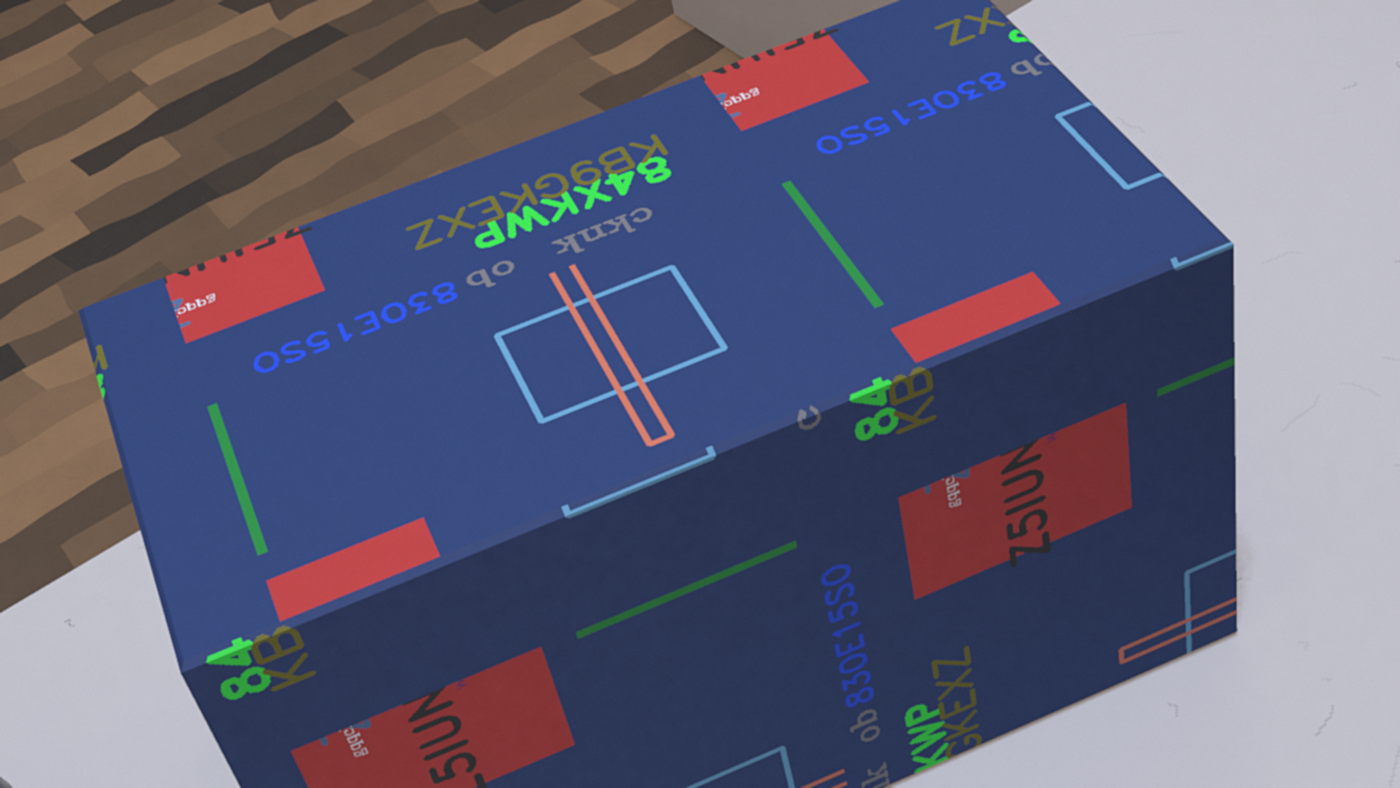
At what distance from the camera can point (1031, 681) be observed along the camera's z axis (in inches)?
11.40

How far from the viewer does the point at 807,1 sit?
1.562 m

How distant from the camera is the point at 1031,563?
0.275 meters

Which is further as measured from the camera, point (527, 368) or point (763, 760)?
point (763, 760)

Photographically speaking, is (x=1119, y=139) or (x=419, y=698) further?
(x=1119, y=139)

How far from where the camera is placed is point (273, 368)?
0.872ft

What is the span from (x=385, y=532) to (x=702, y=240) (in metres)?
0.056

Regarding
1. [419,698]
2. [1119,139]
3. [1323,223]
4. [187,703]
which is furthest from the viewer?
[1323,223]

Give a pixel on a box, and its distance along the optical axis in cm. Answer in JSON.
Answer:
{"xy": [698, 435], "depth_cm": 24.4}

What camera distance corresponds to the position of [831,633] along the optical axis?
26.9 cm

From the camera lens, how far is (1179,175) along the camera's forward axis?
14.73 inches

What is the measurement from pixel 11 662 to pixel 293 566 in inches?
4.62

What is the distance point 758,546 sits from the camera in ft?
0.834

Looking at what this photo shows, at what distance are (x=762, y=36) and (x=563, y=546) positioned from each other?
1.437 m

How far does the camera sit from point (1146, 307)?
0.835 ft

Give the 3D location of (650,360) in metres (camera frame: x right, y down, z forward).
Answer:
(-0.006, -0.004, 0.255)

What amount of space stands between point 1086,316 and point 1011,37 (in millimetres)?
54

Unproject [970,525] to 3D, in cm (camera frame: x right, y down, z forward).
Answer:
(3.3, 1.6, 26.6)
